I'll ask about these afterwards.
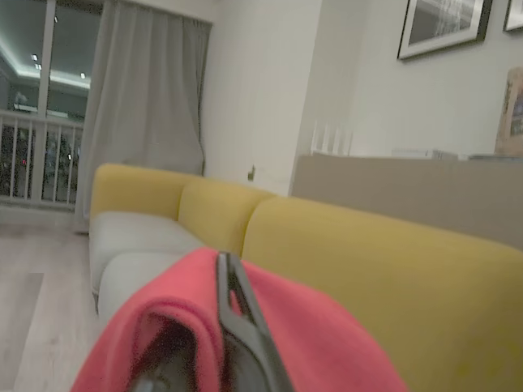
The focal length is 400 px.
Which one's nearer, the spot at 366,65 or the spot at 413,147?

It looks like the spot at 413,147 is nearer.

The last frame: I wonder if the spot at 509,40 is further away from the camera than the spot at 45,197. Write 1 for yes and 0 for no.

0

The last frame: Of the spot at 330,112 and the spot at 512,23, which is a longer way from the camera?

Farther: the spot at 330,112

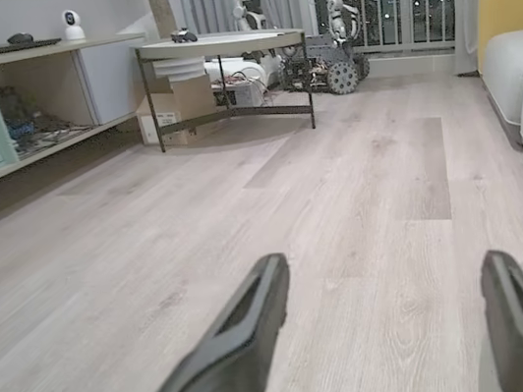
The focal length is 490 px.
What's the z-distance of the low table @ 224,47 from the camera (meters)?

2.20 metres or so.

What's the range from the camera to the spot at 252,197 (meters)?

It's roughly 1.70 metres from the lens.

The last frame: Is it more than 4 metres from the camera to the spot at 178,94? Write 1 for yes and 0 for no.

0

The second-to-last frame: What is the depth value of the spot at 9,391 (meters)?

It's about 1.11 metres away.

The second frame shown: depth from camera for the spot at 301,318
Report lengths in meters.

Maybe 1.02 metres.

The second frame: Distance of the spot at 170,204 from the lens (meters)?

It's about 1.76 metres away.

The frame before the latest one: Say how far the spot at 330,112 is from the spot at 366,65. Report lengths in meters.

0.30 metres

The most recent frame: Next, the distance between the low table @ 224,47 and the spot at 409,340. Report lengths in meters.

Just about 1.65 metres.

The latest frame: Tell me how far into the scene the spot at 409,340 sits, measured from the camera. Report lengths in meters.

0.88 metres from the camera.

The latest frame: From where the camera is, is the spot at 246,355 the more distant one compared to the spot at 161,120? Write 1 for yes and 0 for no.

0

